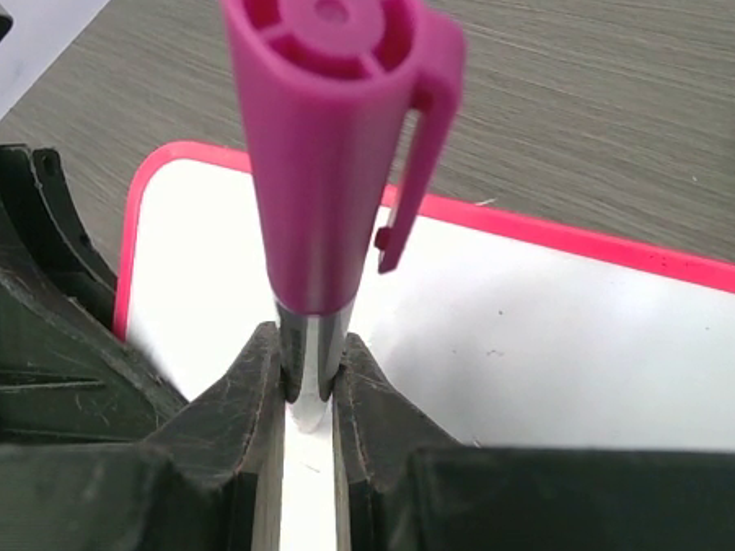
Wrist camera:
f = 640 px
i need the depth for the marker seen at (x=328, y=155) It's 5.1 cm away.
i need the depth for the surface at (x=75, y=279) It's 22.4 cm away.
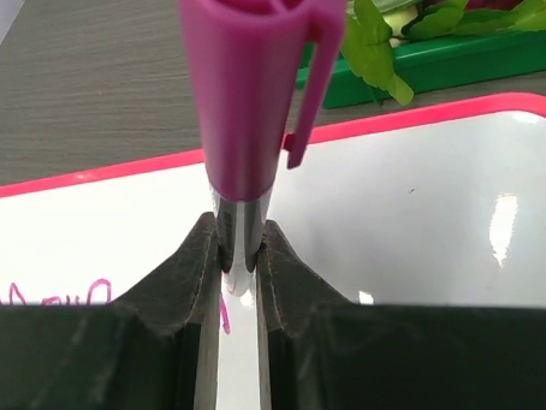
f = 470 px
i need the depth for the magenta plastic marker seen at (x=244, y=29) It's 4.2 cm away.
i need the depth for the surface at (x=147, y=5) It's 57.4 cm away.
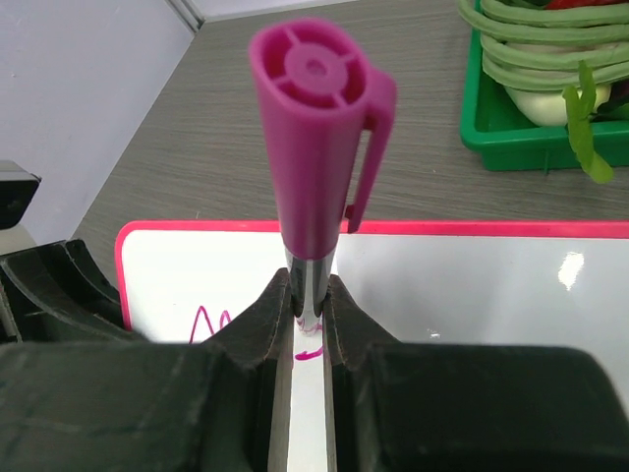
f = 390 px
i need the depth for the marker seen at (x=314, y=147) It's 4.5 cm away.
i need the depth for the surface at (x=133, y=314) It's 25.3 cm away.
